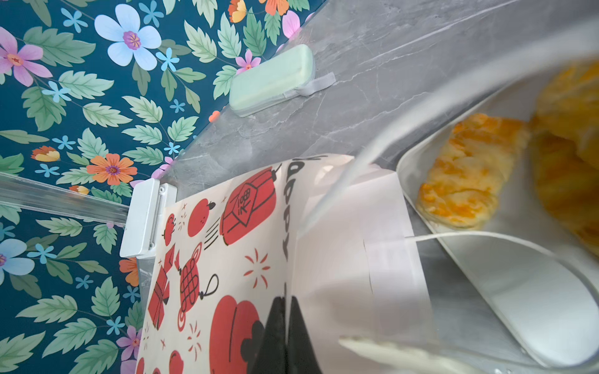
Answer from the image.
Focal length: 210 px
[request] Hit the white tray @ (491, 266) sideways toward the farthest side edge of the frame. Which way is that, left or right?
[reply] left
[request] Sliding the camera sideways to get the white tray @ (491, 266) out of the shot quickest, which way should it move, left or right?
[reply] left
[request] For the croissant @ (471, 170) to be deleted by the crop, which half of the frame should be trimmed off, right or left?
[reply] right
